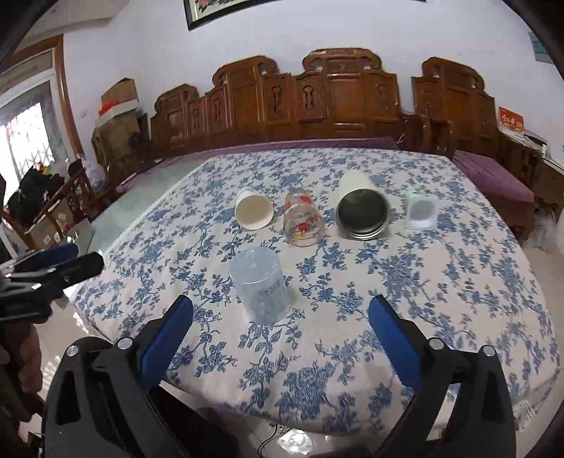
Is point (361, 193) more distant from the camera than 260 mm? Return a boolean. true
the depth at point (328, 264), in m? 0.315 m
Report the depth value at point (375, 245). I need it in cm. 32.9 cm
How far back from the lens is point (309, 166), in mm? 624 mm
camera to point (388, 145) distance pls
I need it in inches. 41.1 in
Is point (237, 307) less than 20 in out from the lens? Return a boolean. true
